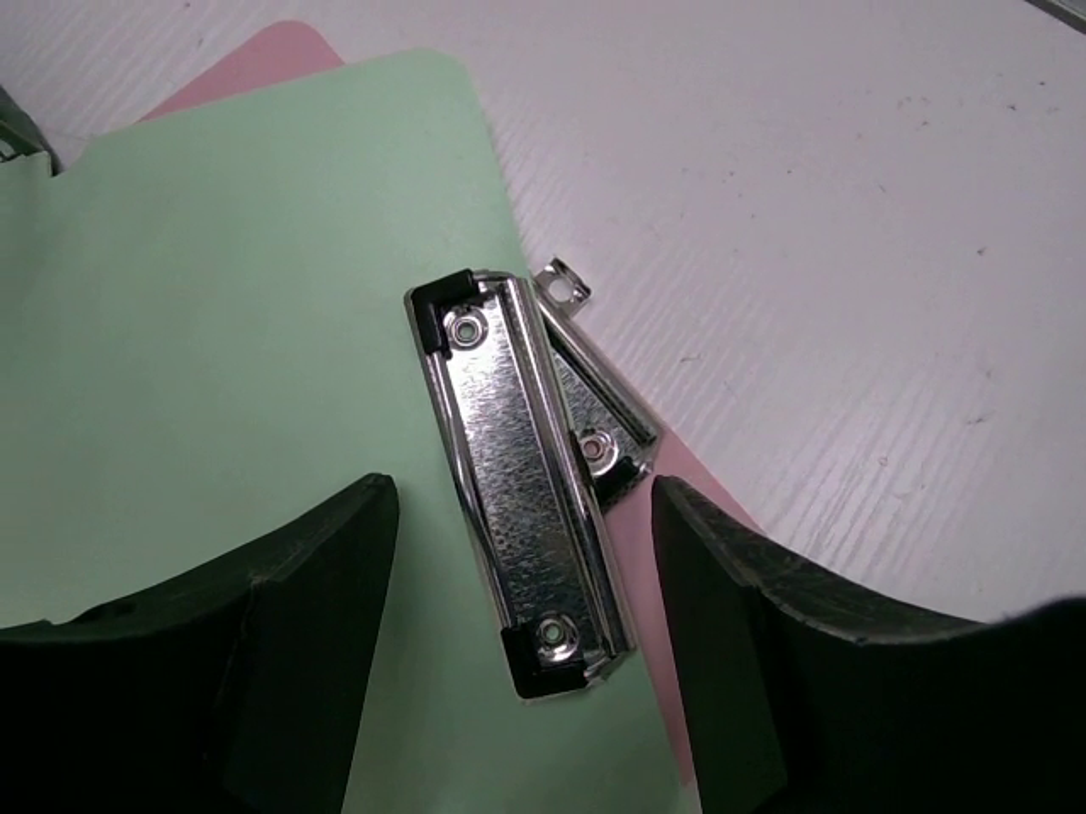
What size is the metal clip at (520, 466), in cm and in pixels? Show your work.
Actual size ≈ 9.7 cm
Endpoints: (462, 271), (585, 686)
Size in the image = √((585 − 462)² + (686 − 271)²) = 433 px
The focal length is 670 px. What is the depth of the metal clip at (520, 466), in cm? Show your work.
Depth = focal length × actual size ÷ size in the image = 670 × 9.7 ÷ 433 = 15.0 cm
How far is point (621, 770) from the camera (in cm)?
14.6
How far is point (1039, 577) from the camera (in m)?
0.16
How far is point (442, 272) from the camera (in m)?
0.16
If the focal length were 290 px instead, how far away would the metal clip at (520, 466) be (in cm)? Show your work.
Depth = focal length × actual size ÷ size in the image = 290 × 9.7 ÷ 433 = 6.5 cm
